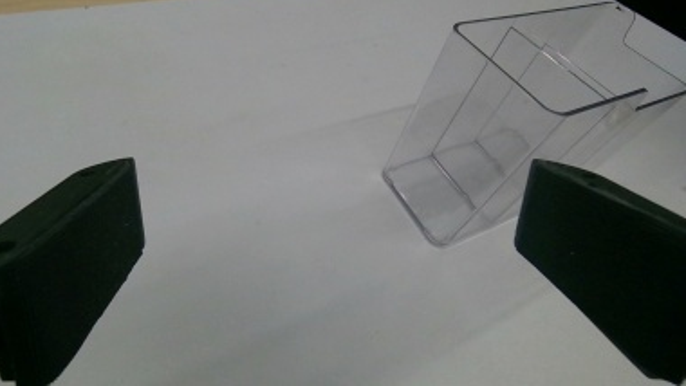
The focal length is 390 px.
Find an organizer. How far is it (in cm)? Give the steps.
Pixel: (540, 83)
Opposite edges: (392, 187), (634, 13)
Apparent size = √((634 − 392)² + (187 − 13)²) = 298 px
True size ≈ 16.2 cm
Distance = focal length × true size / apparent size = 390 × 16.2 / 298 = 21.2 cm
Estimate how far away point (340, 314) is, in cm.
18.6
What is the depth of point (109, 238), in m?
0.08
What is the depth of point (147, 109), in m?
0.25
